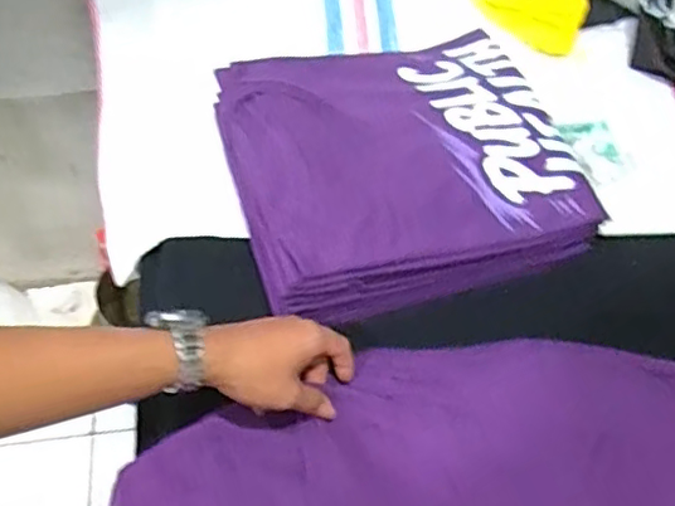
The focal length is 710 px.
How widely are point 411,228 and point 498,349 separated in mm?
136

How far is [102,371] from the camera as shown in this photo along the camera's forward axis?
478 millimetres

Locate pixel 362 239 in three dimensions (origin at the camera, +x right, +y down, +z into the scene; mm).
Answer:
(22, -12, 639)

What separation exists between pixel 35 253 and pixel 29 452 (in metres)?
0.410

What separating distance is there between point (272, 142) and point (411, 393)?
0.275m

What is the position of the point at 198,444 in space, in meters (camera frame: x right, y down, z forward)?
(-0.117, 0.161, 0.600)

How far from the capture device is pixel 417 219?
651 mm

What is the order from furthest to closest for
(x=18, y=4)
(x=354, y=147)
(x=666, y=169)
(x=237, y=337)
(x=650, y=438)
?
(x=18, y=4) → (x=666, y=169) → (x=354, y=147) → (x=650, y=438) → (x=237, y=337)

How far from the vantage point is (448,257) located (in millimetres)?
655

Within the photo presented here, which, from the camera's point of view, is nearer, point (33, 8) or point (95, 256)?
point (33, 8)

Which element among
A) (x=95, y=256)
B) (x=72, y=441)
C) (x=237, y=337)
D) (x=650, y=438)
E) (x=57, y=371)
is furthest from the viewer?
(x=95, y=256)

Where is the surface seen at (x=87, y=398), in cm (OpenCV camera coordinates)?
(-16.8, 9.8, 48.0)

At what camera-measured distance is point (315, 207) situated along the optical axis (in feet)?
2.195

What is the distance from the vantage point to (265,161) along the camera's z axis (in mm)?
697

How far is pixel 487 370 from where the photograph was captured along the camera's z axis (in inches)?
25.12

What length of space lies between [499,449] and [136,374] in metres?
0.317

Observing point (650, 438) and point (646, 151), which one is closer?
point (650, 438)

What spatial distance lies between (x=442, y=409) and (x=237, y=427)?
180 millimetres

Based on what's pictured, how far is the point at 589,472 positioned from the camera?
0.599 meters

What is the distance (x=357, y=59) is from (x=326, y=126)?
120mm

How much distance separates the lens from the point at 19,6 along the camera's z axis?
1.051 meters

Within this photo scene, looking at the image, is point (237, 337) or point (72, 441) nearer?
point (237, 337)

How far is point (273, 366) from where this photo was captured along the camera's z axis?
0.546m
